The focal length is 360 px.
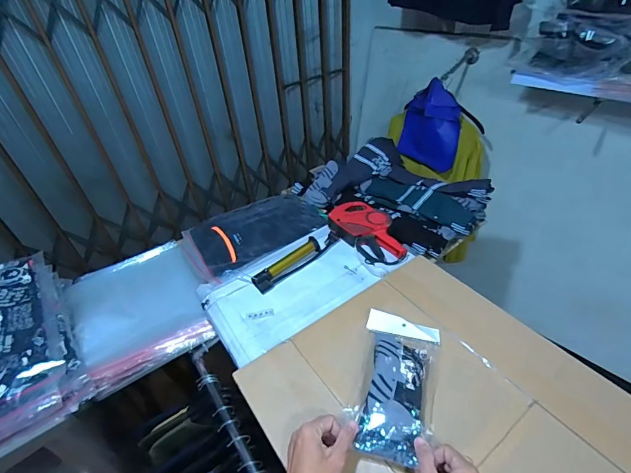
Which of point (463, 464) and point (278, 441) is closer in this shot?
point (463, 464)

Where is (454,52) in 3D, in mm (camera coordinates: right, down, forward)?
(615, -814, 1576)

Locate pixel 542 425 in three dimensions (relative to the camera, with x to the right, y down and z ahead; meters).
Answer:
(0.346, 0.288, 0.542)

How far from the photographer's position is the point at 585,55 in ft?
3.494

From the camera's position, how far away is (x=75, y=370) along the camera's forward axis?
0.619 meters

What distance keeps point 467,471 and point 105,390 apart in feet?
2.357

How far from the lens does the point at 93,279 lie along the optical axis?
3.329ft

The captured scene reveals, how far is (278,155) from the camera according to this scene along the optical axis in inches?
82.50

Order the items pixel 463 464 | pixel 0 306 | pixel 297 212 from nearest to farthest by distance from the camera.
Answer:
pixel 463 464
pixel 0 306
pixel 297 212

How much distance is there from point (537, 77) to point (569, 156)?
43.6 centimetres

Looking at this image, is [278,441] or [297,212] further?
[297,212]

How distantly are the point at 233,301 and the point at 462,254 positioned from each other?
1.238 m

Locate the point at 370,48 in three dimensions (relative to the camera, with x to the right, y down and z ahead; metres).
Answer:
(0.287, -0.988, 1.869)

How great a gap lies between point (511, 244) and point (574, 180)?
386 mm

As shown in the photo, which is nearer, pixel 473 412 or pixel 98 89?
pixel 473 412

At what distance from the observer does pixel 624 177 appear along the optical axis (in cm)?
131.1

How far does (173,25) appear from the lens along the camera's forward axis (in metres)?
1.525

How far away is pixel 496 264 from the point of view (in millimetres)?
1739

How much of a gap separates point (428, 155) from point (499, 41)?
0.524m

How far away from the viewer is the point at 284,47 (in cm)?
182.0

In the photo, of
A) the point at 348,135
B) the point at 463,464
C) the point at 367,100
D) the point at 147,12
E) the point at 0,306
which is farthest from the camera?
the point at 348,135

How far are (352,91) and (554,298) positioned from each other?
150.2 centimetres

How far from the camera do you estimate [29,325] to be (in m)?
0.645
